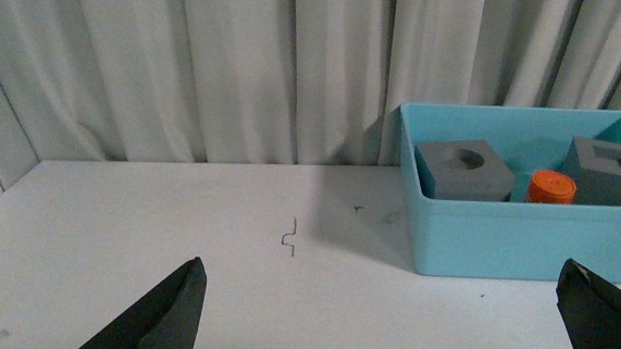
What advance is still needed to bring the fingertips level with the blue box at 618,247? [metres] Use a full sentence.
To be level with the blue box at 618,247, the gripper must still advance 0.254 m.
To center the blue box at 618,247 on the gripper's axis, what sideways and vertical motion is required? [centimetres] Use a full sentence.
In the gripper's own frame, pointing the fingers straight at the blue box at 618,247 calls for a shift of 27.3 cm right and 20.8 cm down.
